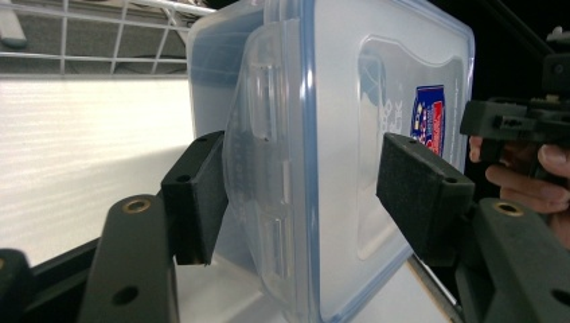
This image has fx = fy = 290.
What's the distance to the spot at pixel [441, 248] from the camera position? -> approximately 8.2 centimeters
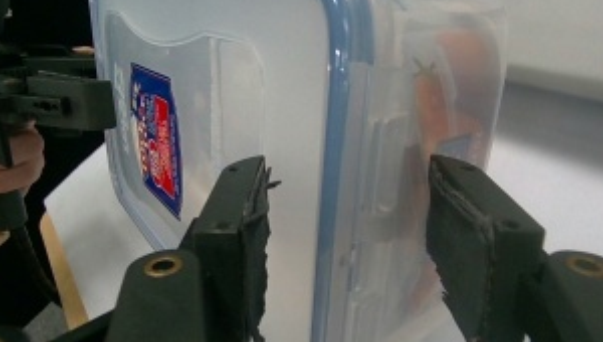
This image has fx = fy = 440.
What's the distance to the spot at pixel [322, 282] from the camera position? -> approximately 9.3 centimeters
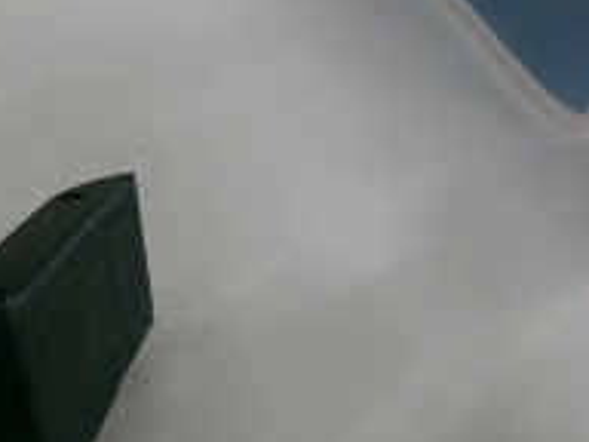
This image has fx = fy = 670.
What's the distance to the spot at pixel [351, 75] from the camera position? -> approximately 15.3 centimeters
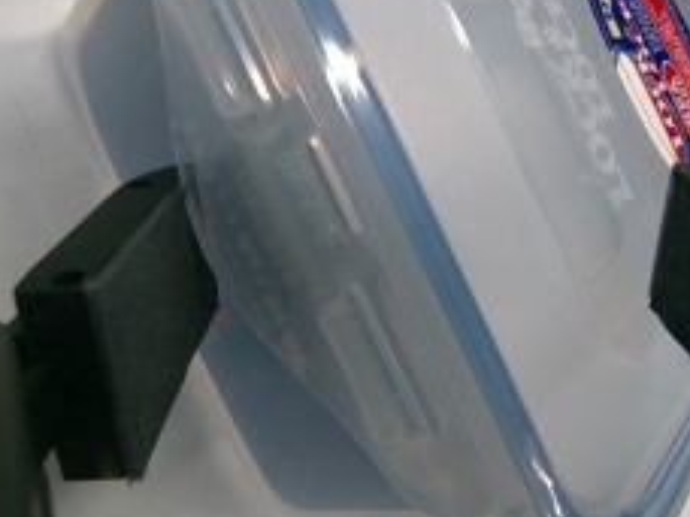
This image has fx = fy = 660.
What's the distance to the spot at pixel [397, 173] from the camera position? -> approximately 7.7 centimeters
